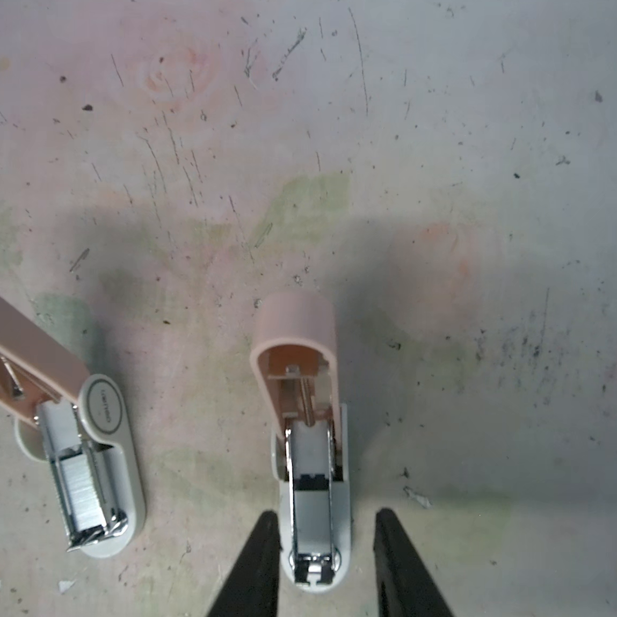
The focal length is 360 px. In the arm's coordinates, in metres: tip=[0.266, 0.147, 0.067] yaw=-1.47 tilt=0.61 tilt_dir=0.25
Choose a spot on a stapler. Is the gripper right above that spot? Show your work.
Stapler: at (311, 442)
Spot straight below the gripper: (328, 486)
Offset right in the picture ≈ -0.007 m
Offset up in the picture ≈ 0.015 m
Picture right, in the arm's axes = (cos(yaw), sin(yaw)) = (cos(-1.47), sin(-1.47)) = (0.101, -0.995)
Picture up, in the arm's axes = (-sin(yaw), cos(yaw)) = (0.995, 0.101)
Move = offset right × picture right + offset up × picture up = -0.007 × (0.101, -0.995) + 0.015 × (0.995, 0.101) = (0.014, 0.008) m
Target = tip + move = (0.266, 0.147) + (0.014, 0.008) = (0.280, 0.155) m
Distance to move = √(0.014² + 0.008²) = 0.016 m
Lined up (within 0.02 m)? 0.016 < 0.02, so yes
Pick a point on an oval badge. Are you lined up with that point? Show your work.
Oval badge: at (102, 412)
Spot straight below the gripper: (328, 486)
Offset right in the picture ≈ -0.089 m
Offset up in the picture ≈ 0.024 m
Picture right, in the arm's axes = (cos(yaw), sin(yaw)) = (cos(-1.47), sin(-1.47)) = (0.101, -0.995)
Picture up, in the arm's axes = (-sin(yaw), cos(yaw)) = (0.995, 0.101)
Move = offset right × picture right + offset up × picture up = -0.089 × (0.101, -0.995) + 0.024 × (0.995, 0.101) = (0.015, 0.091) m
Target = tip + move = (0.266, 0.147) + (0.015, 0.091) = (0.281, 0.238) m
Distance to move = √(0.015² + 0.091²) = 0.092 m
Lined up (within 0.02 m)? 0.092 ≥ 0.02, so no
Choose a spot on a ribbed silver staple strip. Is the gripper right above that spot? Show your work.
Ribbed silver staple strip: at (81, 487)
Spot straight below the gripper: (328, 486)
Offset right in the picture ≈ -0.096 m
Offset up in the picture ≈ -0.002 m
Picture right, in the arm's axes = (cos(yaw), sin(yaw)) = (cos(-1.47), sin(-1.47)) = (0.101, -0.995)
Picture up, in the arm's axes = (-sin(yaw), cos(yaw)) = (0.995, 0.101)
Move = offset right × picture right + offset up × picture up = -0.096 × (0.101, -0.995) + (-0.002) × (0.995, 0.101) = (-0.012, 0.095) m
Target = tip + move = (0.266, 0.147) + (-0.012, 0.095) = (0.254, 0.242) m
Distance to move = √((-0.012)² + 0.095²) = 0.096 m
Lined up (within 0.02 m)? 0.096 ≥ 0.02, so no
